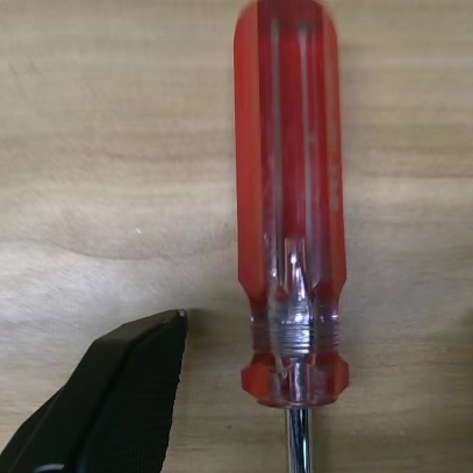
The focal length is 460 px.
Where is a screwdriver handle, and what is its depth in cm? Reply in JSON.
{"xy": [286, 221], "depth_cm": 9.1}
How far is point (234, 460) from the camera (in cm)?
10.6
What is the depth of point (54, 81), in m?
0.106
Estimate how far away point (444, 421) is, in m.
0.110
